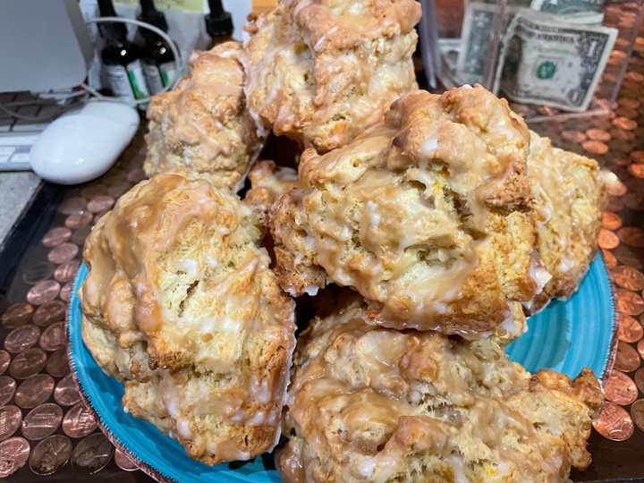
1. From where the camera sits, does the white computer mouse lie nearer than the blue plate at (524, 351)? Return JSON.
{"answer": false}
2. What is the distance between the camera and the dollar bill at (552, 62)? (in centimetres) A rough figure will do. Return JSON.
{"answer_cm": 57}
3. Find the distance between the blue plate at (524, 351) and the dollar bill at (552, 62). (in centimetres) A rough figure will do. Return JSON.
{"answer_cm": 27}
